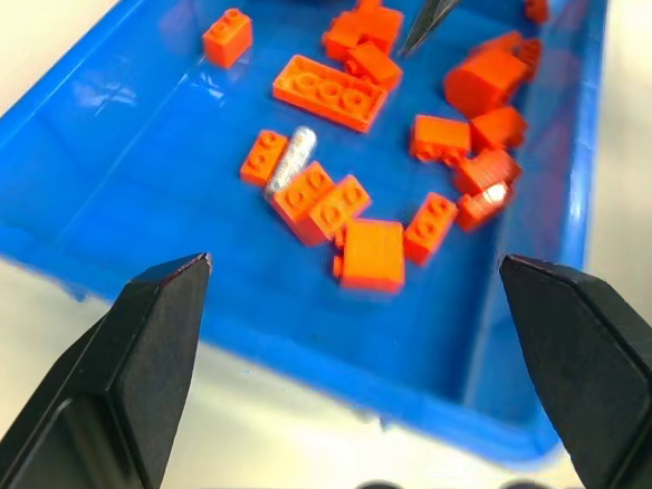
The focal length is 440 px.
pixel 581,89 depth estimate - 20.2 centimeters
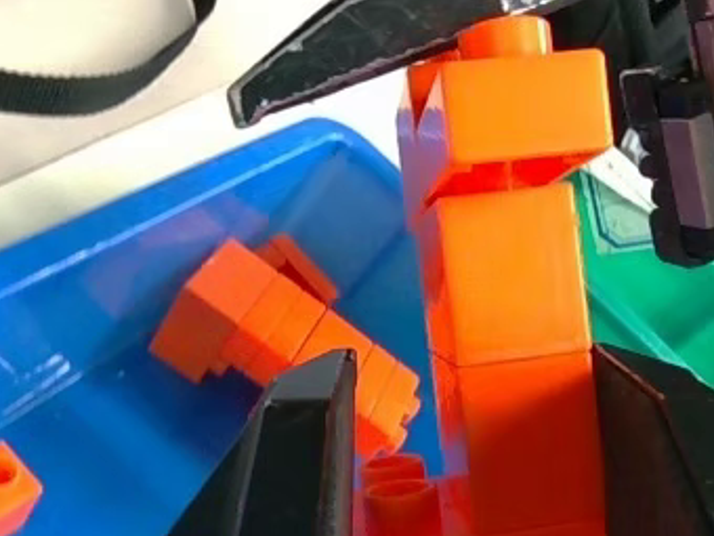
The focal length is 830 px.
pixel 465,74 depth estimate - 8.5 centimeters
